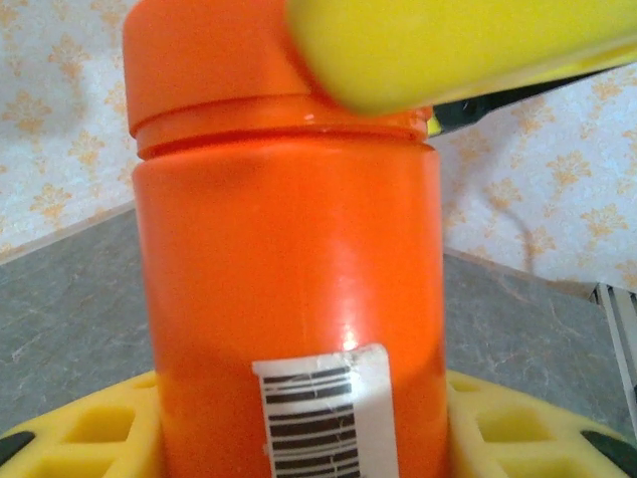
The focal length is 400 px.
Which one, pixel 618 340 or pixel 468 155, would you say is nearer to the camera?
pixel 618 340

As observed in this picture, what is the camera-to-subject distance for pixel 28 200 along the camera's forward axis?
52.8cm

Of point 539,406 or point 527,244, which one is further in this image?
point 527,244

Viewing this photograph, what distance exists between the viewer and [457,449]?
0.06 meters

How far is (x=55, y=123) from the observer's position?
0.53 meters

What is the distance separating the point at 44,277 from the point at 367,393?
0.54 m

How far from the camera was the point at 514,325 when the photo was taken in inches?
19.73

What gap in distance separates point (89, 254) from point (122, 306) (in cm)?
12.6

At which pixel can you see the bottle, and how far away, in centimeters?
(288, 270), 5.1 centimeters

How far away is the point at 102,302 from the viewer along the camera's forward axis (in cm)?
44.6

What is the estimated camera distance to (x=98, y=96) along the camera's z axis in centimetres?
57.2

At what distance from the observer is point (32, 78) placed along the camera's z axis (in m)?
0.49

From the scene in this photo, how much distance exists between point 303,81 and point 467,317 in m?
0.51

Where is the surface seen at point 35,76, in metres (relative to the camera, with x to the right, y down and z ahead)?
(-0.357, -0.205, 0.489)

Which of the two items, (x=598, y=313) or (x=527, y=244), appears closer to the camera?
(x=598, y=313)

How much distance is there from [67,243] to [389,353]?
23.50 inches

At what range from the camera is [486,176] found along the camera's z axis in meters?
0.63

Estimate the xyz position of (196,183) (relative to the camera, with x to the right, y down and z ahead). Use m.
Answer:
(-0.016, -0.007, 0.052)
